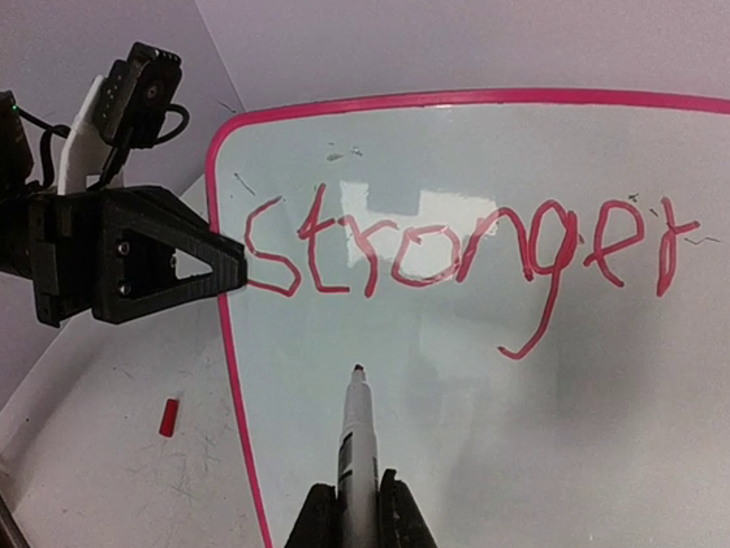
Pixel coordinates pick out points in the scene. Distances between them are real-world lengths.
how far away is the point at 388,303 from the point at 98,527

Approx. 403 mm.

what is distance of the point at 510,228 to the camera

Approx. 168 mm.

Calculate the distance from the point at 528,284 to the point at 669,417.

Approx. 91 mm.

